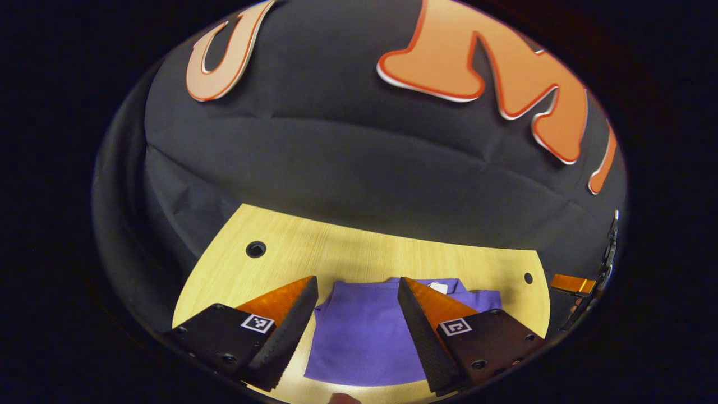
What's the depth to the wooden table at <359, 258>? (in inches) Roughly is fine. About 17 in.
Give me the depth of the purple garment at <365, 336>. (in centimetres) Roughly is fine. It's roughly 28 cm from the lens.
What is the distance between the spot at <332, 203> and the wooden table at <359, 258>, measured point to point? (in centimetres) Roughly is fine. approx 17 cm
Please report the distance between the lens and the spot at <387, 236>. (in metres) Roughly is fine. Roughly 0.49 m.
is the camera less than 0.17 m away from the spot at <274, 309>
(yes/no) yes
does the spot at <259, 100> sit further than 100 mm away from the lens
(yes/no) yes
